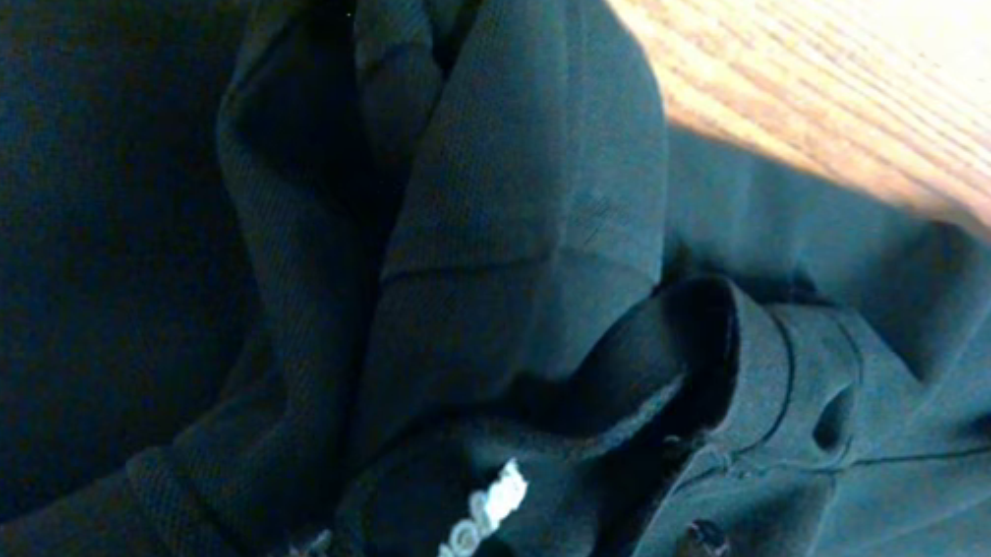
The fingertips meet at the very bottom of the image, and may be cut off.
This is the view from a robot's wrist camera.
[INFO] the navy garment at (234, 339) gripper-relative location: 6.0cm to the left, 0.8cm up, 5.4cm forward
